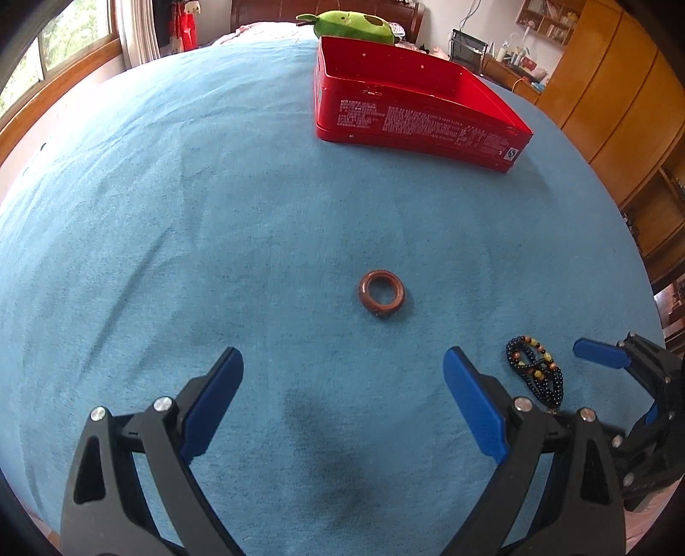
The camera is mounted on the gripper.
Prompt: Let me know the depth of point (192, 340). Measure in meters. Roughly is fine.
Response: About 0.13 m.

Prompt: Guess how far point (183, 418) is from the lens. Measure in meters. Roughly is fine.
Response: About 0.06 m.

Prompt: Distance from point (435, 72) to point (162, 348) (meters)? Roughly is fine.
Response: About 0.52 m.

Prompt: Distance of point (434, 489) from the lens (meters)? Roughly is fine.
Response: About 0.12 m.

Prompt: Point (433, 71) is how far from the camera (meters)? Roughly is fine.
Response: About 0.33 m.

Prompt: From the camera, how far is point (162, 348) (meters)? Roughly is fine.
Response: About 0.13 m.

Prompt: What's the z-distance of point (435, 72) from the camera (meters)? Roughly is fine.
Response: About 0.33 m.

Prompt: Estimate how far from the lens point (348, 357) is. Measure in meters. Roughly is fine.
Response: About 0.15 m.

